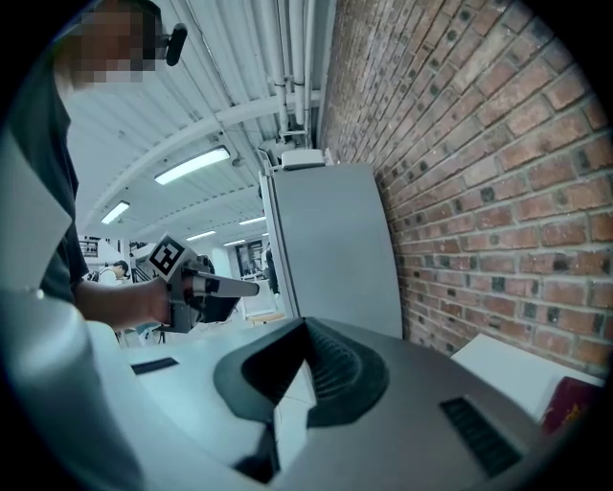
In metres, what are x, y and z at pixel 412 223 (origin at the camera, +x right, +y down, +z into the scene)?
(0.463, -0.095, 0.548)

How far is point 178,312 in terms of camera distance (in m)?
0.175

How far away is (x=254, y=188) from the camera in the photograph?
3.188 m

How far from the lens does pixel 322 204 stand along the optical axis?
63.3 centimetres

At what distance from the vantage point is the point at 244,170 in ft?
8.231

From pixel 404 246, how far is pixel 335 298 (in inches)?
16.58

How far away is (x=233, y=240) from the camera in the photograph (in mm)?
3919

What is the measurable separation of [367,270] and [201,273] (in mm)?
617

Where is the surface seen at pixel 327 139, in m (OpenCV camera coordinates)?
(0.226, -1.195, 1.404)

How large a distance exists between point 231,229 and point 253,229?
28.46 inches

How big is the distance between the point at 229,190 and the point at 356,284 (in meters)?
3.529

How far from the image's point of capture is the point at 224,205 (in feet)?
11.163

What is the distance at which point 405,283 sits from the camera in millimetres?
661

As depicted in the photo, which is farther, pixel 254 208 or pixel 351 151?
pixel 254 208

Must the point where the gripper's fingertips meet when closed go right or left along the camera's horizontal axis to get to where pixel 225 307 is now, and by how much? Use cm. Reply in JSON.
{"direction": "left", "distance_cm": 15.0}

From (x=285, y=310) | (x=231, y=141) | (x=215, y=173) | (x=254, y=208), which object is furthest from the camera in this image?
(x=254, y=208)

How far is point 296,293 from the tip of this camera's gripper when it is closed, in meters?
0.528

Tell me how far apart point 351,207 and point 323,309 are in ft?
1.573

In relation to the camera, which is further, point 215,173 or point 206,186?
point 206,186

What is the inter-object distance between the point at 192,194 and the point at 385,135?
373.4cm

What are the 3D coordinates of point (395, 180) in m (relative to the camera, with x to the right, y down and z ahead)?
(0.421, -0.310, 0.593)

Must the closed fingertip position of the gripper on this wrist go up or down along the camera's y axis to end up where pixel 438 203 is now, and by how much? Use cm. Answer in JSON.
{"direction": "up", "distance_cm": 19.8}

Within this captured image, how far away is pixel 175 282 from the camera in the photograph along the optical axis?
0.171 meters

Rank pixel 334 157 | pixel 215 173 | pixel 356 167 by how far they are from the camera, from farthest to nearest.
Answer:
1. pixel 215 173
2. pixel 334 157
3. pixel 356 167

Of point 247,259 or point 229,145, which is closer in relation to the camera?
point 229,145

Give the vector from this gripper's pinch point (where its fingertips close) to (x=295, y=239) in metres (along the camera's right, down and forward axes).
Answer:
(-0.043, -0.080, 0.515)

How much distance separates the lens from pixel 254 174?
2.725 meters
